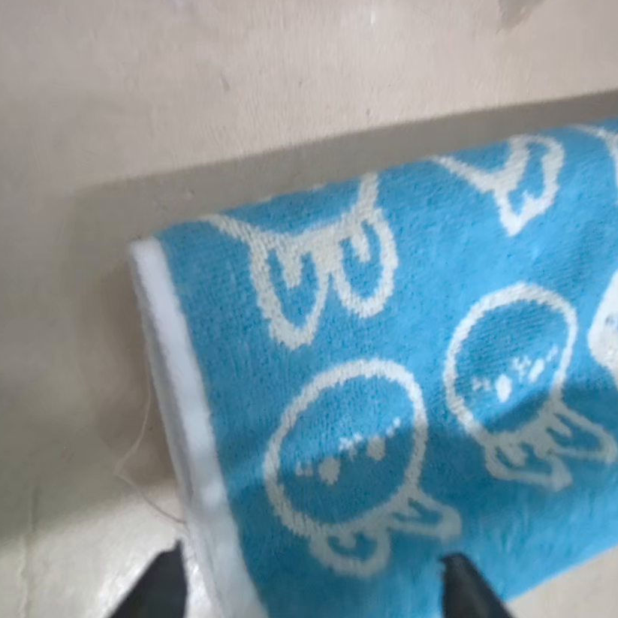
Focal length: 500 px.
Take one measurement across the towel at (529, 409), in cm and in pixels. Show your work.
True span ≈ 11.5 cm
Edge pixels: (463, 152), (570, 567)
Apparent span = √((570 − 463)² + (567 − 152)²) = 429 px
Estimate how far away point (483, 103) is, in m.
0.17
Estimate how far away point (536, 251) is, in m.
0.15
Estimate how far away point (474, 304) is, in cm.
14.5
